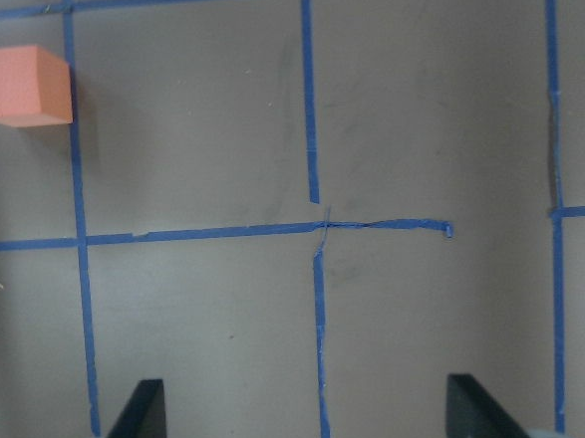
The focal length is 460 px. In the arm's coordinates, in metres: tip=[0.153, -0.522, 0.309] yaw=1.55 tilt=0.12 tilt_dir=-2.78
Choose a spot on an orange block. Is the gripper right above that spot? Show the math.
Orange block: at (23, 83)
Spot straight below the gripper: (297, 279)
Gap right in the picture ≈ -0.242 m
Gap up in the picture ≈ 0.191 m
Picture right, in the arm's axes = (cos(yaw), sin(yaw)) = (cos(1.55), sin(1.55)) = (0.021, 1.000)
Picture up, in the arm's axes = (-sin(yaw), cos(yaw)) = (-1.000, 0.021)
Move = gap right · picture right + gap up · picture up = -0.242 · (0.021, 1.000) + 0.191 · (-1.000, 0.021) = (-0.196, -0.238) m
Target = tip + move = (0.153, -0.522) + (-0.196, -0.238) = (-0.043, -0.760) m
Length of the move = √((-0.196)² + (-0.238)²) = 0.308 m
Lined up (within 0.02 m)? 0.308 ≥ 0.02, so no
